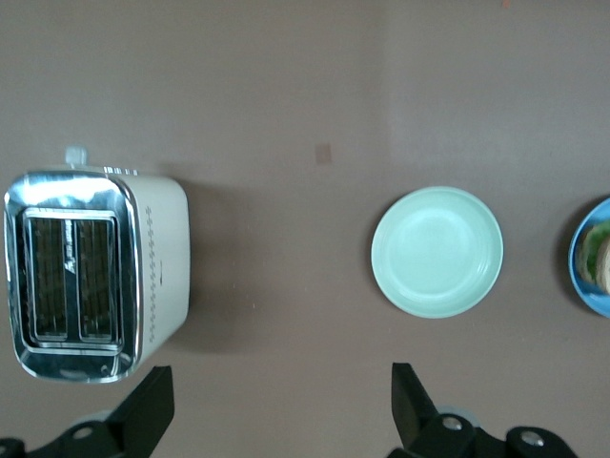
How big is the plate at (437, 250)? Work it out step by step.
Real size ≈ 20.0 cm
Opposite edges: (437, 187), (437, 317)
Size in pixels = 317 − 187 = 130 px
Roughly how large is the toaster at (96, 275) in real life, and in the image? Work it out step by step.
Real size ≈ 24.8 cm
Opposite edges: (96, 167), (96, 382)
Size in pixels = 382 − 167 = 215 px
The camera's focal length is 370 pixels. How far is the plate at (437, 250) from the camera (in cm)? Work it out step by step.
Depth = focal length × real size ÷ size in pixels = 370 × 20.0 ÷ 130 = 56.9 cm
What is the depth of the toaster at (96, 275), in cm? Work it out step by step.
Depth = focal length × real size ÷ size in pixels = 370 × 24.8 ÷ 215 = 42.7 cm
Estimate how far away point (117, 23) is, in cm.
55.6
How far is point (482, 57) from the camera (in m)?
0.547
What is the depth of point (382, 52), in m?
0.550
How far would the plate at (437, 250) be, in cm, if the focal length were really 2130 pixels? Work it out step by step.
Depth = focal length × real size ÷ size in pixels = 2130 × 20.0 ÷ 130 = 327.7 cm
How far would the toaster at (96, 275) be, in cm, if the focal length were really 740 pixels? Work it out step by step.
Depth = focal length × real size ÷ size in pixels = 740 × 24.8 ÷ 215 = 85.4 cm
